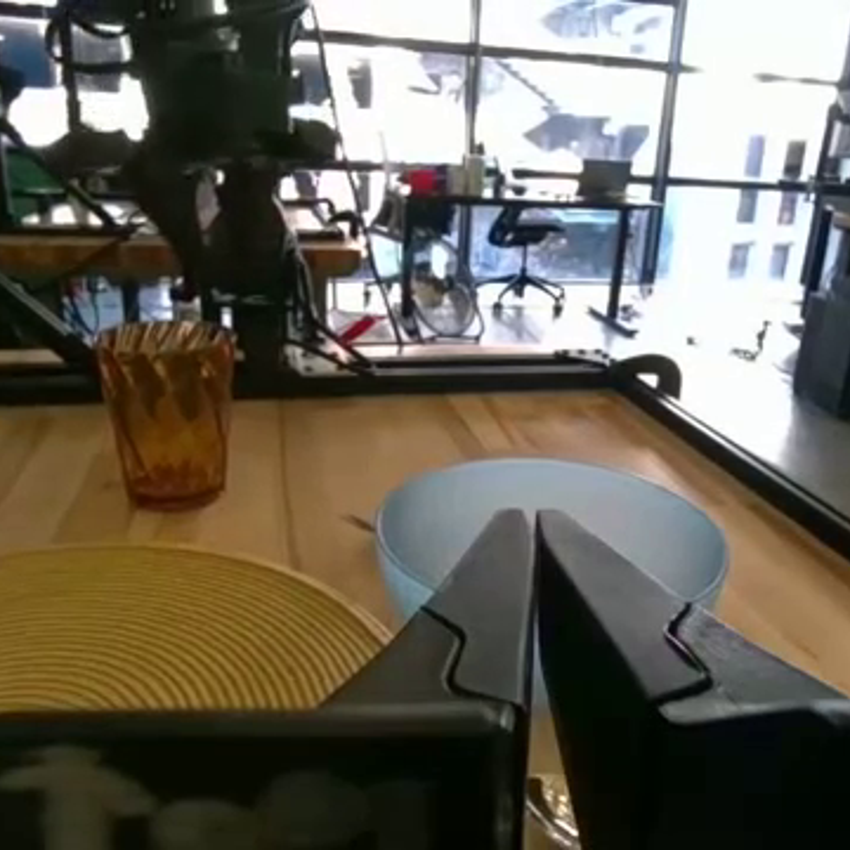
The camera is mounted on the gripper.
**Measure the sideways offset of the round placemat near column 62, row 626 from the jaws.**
0.217 m to the left

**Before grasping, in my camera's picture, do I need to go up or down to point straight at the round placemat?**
down

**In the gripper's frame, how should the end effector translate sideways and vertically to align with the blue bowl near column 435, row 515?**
0.032 m to the left, 0.144 m down

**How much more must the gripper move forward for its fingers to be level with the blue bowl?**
0.287 m

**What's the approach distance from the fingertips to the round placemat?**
0.228 m

